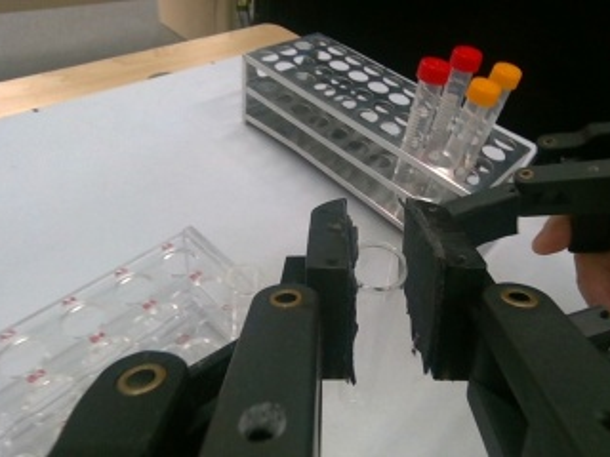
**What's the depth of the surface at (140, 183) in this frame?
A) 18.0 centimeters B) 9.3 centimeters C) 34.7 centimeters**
C

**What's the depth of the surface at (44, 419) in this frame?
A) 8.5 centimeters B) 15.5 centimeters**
B

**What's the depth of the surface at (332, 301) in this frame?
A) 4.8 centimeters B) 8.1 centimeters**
B

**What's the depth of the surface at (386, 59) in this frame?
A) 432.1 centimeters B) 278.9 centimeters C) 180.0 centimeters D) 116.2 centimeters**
D

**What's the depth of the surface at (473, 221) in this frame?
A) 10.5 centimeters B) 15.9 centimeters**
B

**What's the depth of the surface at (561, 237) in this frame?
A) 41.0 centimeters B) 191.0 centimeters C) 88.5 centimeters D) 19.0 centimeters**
D

